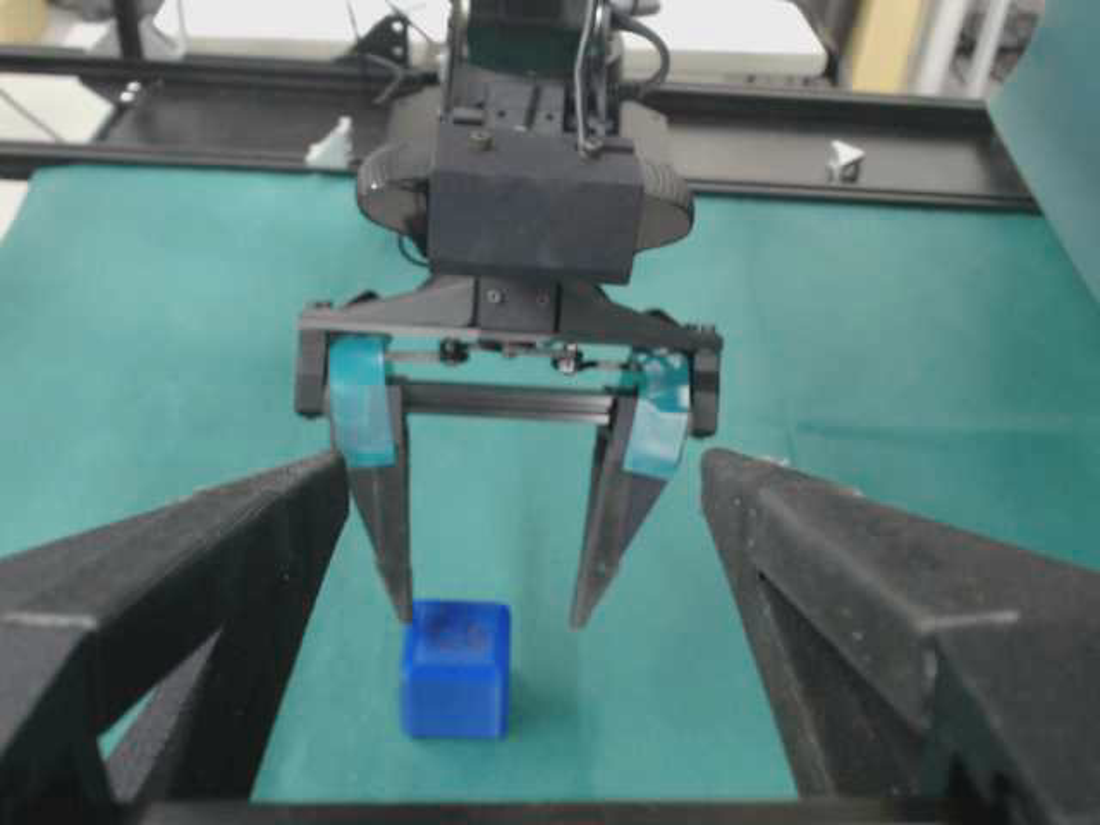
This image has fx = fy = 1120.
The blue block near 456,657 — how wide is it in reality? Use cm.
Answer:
3.8 centimeters
